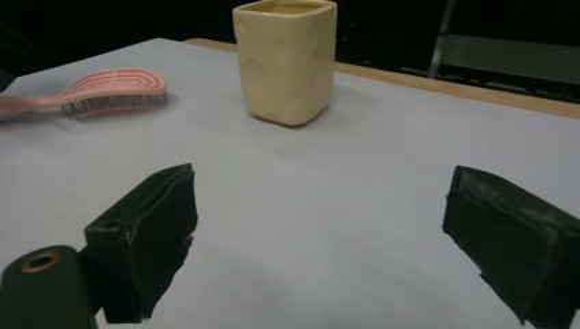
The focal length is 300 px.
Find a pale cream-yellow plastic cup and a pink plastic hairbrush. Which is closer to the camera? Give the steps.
Pale cream-yellow plastic cup: pixel (285, 29), depth: about 25.3 cm
Pink plastic hairbrush: pixel (126, 89), depth: about 33.7 cm
Depths: 25.3 < 33.7
Closer to the camera: pale cream-yellow plastic cup
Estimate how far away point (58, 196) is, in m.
0.242
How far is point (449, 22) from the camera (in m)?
1.413
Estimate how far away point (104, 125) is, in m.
0.336
